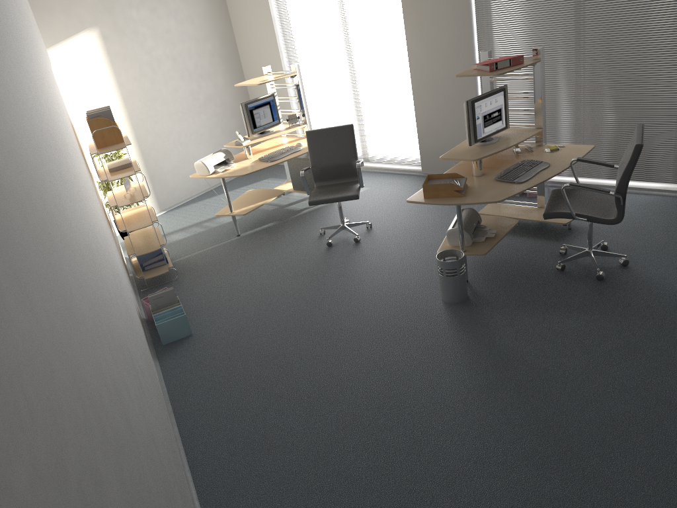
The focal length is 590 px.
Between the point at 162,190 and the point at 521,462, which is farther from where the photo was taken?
the point at 162,190

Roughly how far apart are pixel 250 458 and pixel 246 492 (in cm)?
25

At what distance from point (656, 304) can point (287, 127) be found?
4.36 m

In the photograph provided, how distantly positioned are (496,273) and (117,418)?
378cm

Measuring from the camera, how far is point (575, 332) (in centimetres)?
392

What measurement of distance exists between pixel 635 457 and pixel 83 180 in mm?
3624

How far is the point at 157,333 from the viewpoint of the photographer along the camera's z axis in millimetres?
4906

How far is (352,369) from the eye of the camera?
399 centimetres

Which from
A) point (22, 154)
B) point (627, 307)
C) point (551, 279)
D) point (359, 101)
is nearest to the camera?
point (22, 154)

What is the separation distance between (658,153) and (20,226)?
18.7 ft

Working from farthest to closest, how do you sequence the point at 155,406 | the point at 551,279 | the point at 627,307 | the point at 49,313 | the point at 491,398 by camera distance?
the point at 551,279 → the point at 627,307 → the point at 491,398 → the point at 155,406 → the point at 49,313

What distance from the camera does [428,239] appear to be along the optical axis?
5.57 meters

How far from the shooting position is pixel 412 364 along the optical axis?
3.93 meters

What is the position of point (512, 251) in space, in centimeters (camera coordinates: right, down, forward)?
(151, -3, 507)

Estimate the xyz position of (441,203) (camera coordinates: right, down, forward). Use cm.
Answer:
(77, -38, 441)

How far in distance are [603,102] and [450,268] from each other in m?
2.59

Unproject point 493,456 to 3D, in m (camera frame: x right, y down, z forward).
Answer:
(0.82, 1.07, 3.11)

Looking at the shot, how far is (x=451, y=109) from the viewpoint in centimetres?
654

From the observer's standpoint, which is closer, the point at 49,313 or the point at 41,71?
the point at 49,313

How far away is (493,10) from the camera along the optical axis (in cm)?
583

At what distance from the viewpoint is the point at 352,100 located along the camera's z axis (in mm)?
7455

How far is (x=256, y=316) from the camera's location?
4859 millimetres

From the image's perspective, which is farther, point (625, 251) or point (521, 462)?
point (625, 251)
